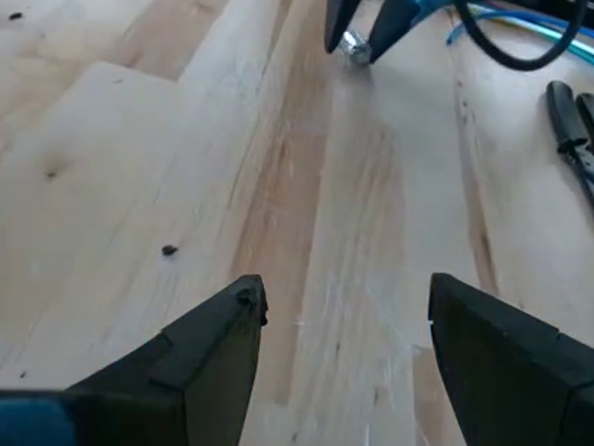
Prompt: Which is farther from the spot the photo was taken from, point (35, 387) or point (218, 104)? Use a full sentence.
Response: Between point (35, 387) and point (218, 104), the more distant from the lens is point (218, 104).

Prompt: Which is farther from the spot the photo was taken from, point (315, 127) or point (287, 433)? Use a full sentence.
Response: Between point (315, 127) and point (287, 433), the more distant from the lens is point (315, 127).

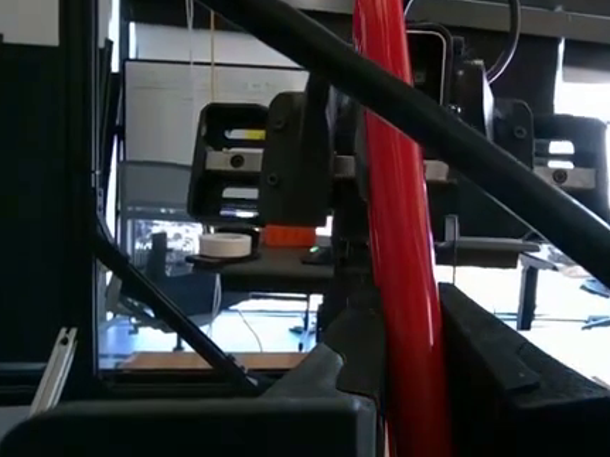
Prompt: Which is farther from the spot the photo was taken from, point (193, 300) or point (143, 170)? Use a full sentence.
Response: Between point (193, 300) and point (143, 170), the more distant from the lens is point (143, 170).

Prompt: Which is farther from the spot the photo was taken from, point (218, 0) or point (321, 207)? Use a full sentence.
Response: Between point (218, 0) and point (321, 207), the more distant from the lens is point (321, 207).

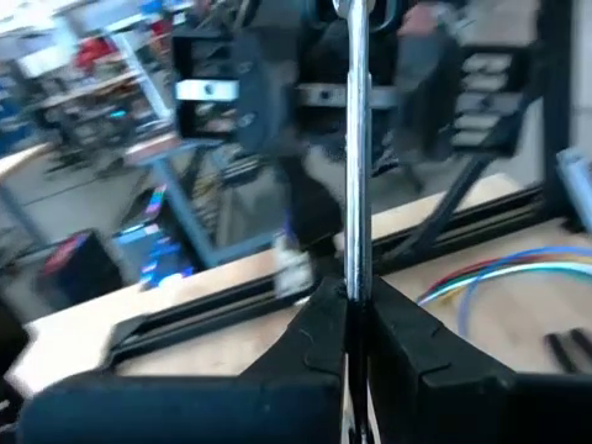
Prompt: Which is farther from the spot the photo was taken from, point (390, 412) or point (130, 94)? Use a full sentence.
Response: Between point (390, 412) and point (130, 94), the more distant from the lens is point (130, 94).

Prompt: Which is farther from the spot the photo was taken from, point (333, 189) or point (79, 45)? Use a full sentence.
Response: Between point (333, 189) and point (79, 45), the more distant from the lens is point (79, 45).

